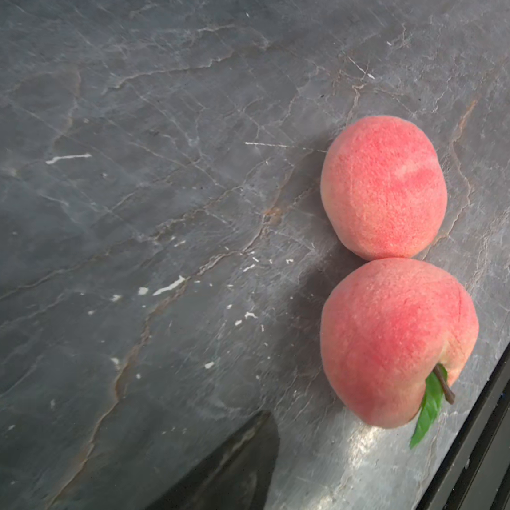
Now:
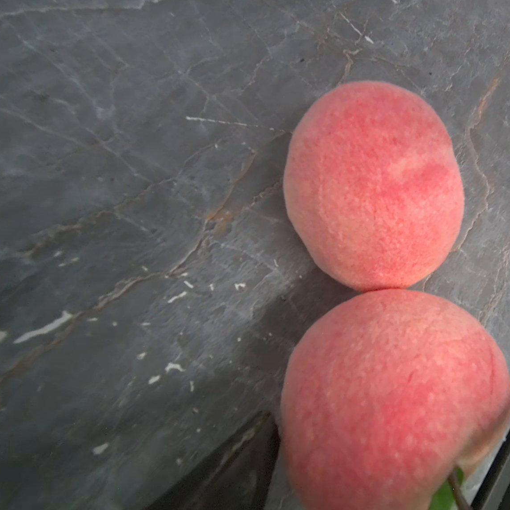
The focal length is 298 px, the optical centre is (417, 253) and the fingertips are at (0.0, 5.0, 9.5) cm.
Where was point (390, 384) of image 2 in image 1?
[393, 305]
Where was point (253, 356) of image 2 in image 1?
[301, 310]
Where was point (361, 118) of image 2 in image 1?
[376, 140]
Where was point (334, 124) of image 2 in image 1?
[359, 145]
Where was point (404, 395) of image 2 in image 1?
[402, 310]
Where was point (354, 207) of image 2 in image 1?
[373, 198]
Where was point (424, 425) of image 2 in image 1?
[416, 326]
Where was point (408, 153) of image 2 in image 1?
[407, 162]
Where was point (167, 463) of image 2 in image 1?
[250, 377]
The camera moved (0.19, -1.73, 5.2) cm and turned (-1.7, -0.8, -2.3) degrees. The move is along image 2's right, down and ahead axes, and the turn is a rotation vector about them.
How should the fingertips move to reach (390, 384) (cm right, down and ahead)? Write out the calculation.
Match in image 1: (393, 305)
Lens distortion: small
Corrected for the turn = (393, 305) rotated by (1.7, 0.8, 2.3) degrees = (395, 295)
Disparity in y = 295 - 384 = -89 px
Pixels from centre = 295 - 253 = 42 px
Depth = (focal length * move down - pixels from centre * move ahead) / disparity = (298 * (-1.73) - 42 * 5.2) / (-89) = (-515.54 - 218.4) / (-89) = -733.94 / (-89) = 8.2 cm
Right of the camera ≈ -0.8 cm
Down from the camera ≈ 3.4 cm
Offset = (right, down, depth) - fingertips = (-0.8, 3.4, 8.2) - (0.0, 5.0, 9.5) = (-0.8, -1.6, -1.3) cm
Between the fingers? no
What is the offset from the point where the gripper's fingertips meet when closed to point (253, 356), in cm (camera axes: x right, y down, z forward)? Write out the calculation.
Match in image 1: (301, 310)
Lens distortion: small
Corrected for the turn = (301, 310) rotated by (1.7, 0.8, 2.3) degrees = (304, 296)
Disparity in y = 296 - 356 = -60 px
Pixels from centre = 296 - 253 = 43 px
Depth = (focal length * move down - pixels from centre * move ahead) / disparity = (298 * (-1.73) - 43 * 5.2) / (-60) = (-515.54 - 223.6) / (-60) = -739.14 / (-60) = 12.3 cm
Right of the camera ≈ -6.8 cm
Down from the camera ≈ 4.0 cm
Offset = (right, down, depth) - fingertips = (-6.8, 4.0, 12.3) - (0.0, 5.0, 9.5) = (-6.8, -1.0, 2.8) cm
Between the fingers? no
